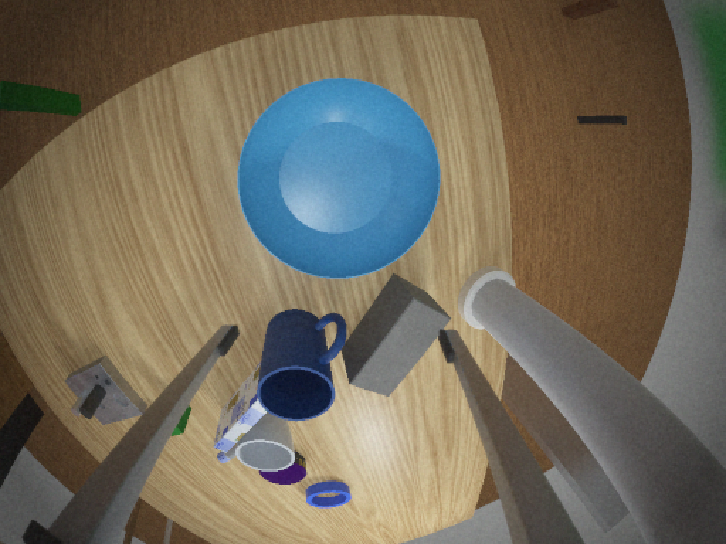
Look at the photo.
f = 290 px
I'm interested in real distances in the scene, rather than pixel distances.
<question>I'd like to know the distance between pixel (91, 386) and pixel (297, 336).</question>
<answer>382 millimeters</answer>
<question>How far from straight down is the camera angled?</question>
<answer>24 deg</answer>
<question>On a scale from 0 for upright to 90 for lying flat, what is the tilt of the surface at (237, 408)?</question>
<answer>1 deg</answer>
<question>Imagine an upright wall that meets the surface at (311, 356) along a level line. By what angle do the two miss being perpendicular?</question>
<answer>89 deg</answer>
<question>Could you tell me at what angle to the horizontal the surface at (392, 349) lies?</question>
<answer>0 deg</answer>
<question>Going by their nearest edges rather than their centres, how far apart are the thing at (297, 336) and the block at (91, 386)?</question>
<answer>261 millimeters</answer>
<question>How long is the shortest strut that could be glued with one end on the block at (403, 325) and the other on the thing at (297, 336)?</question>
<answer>25 millimeters</answer>
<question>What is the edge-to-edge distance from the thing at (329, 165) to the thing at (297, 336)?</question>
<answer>45 millimeters</answer>
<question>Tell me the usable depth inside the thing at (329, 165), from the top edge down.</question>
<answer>49 millimeters</answer>
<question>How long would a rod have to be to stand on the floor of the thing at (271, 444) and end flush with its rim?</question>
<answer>66 millimeters</answer>
